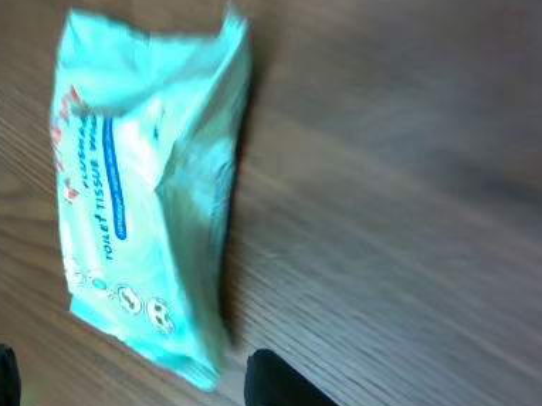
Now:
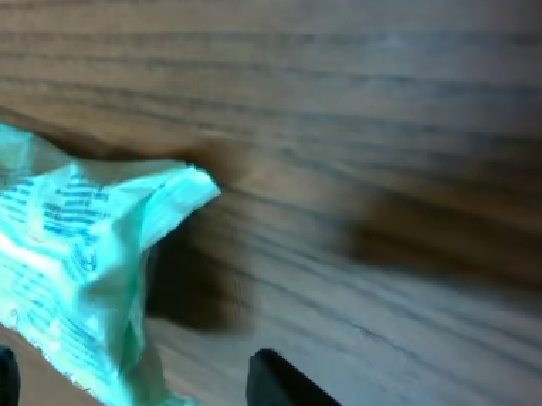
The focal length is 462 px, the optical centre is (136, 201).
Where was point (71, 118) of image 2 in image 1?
out of view
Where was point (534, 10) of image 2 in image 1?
out of view
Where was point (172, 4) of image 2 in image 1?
out of view
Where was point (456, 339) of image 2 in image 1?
out of view
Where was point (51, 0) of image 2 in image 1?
out of view
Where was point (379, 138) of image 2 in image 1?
out of view
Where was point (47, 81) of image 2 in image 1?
out of view
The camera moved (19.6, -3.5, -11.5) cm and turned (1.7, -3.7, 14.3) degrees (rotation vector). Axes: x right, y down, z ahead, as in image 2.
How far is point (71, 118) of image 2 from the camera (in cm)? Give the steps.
In image 1: out of view, so can't triangulate
Depth: about 14.2 cm
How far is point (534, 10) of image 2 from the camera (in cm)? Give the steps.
In image 1: out of view, so can't triangulate
Depth: about 7.3 cm
